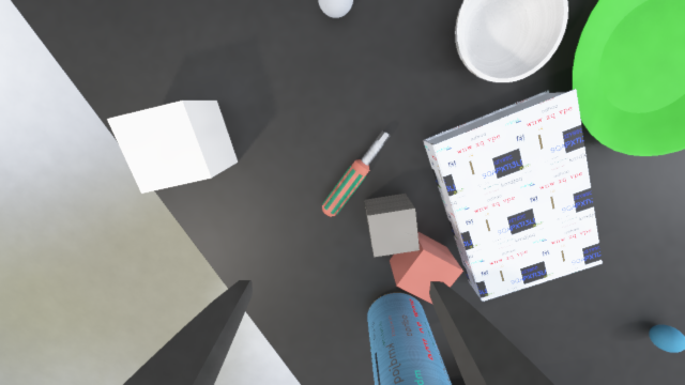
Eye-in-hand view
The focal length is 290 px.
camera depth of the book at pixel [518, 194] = 25.8cm
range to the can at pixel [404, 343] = 25.8cm
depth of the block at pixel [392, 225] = 25.8cm
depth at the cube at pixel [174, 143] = 21.8cm
